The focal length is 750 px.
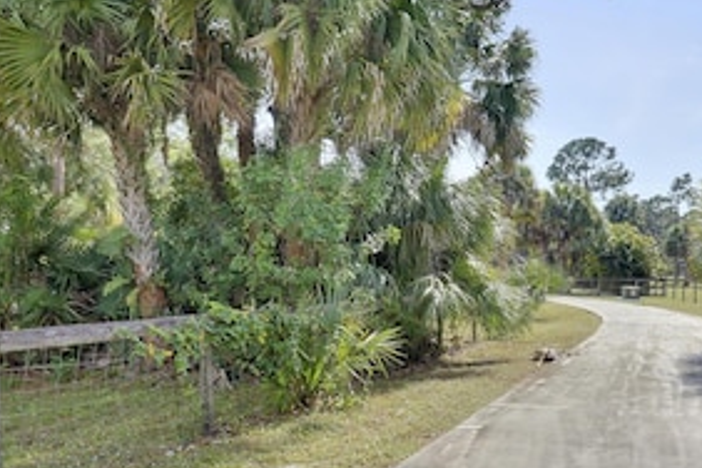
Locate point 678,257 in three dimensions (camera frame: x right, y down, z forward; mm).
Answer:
(23201, 1625, 49626)

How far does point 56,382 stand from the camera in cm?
836

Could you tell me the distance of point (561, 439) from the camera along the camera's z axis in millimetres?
5958

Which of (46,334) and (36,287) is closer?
(46,334)

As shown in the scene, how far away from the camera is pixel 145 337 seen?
6.73 m

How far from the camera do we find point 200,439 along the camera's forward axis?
690 cm

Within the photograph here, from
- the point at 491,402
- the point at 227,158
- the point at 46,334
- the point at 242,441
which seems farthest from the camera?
the point at 227,158

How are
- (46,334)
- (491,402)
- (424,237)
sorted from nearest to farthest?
(46,334)
(491,402)
(424,237)

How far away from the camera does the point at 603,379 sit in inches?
356

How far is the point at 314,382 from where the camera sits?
7584 millimetres

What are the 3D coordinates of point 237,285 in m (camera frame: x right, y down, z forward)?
(-1.08, 0.54, 8.10)

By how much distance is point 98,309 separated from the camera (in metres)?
11.3

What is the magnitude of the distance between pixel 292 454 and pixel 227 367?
3226mm

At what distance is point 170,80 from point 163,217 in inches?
112

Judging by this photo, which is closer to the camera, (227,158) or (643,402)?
(643,402)

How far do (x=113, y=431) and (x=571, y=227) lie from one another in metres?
38.8

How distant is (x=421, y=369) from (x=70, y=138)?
5.29m

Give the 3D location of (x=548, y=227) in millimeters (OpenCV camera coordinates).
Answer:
(11800, -388, 43225)

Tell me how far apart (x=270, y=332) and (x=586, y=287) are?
123ft

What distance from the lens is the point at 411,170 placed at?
1004 cm

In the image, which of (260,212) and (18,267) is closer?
(260,212)

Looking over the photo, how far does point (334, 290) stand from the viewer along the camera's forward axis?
738cm

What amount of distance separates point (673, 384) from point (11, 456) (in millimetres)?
6751
